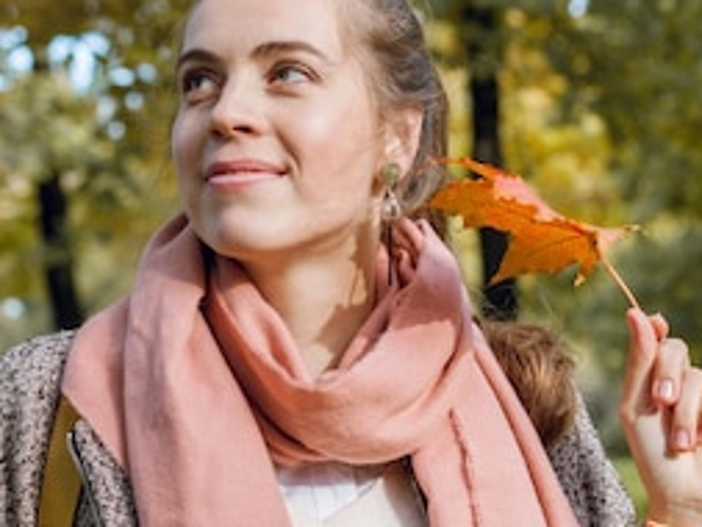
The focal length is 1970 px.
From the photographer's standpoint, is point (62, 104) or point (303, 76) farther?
point (62, 104)

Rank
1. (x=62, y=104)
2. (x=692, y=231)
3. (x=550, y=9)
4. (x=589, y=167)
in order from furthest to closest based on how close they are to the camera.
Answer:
(x=692, y=231) → (x=589, y=167) → (x=550, y=9) → (x=62, y=104)

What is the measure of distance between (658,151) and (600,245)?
15837 millimetres

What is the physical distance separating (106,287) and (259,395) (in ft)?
147

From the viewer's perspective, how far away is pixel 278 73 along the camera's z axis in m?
2.32

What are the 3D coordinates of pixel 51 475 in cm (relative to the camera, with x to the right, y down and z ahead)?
(-35, 24, 226)

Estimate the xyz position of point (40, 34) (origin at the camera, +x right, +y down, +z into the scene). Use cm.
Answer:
(-143, -105, 899)

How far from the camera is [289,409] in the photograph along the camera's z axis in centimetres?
223

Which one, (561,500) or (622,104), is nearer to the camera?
(561,500)

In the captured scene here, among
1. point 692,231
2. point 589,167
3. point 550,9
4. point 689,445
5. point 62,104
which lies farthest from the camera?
point 692,231

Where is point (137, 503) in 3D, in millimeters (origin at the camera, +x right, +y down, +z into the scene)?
(-241, 271, 2216)

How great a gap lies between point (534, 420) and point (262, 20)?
23.8 inches

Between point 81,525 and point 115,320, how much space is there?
11.0 inches

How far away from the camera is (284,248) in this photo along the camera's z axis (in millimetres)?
2292

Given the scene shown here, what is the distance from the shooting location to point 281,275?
236 centimetres

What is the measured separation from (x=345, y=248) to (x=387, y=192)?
10 cm

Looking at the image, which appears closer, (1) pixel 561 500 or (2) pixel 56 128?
(1) pixel 561 500

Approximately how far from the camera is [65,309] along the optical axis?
1865 cm

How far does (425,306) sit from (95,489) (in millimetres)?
465

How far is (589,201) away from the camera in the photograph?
28.0m

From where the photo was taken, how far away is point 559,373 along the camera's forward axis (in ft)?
8.16

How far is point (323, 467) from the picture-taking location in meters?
2.33

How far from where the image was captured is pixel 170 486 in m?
2.19
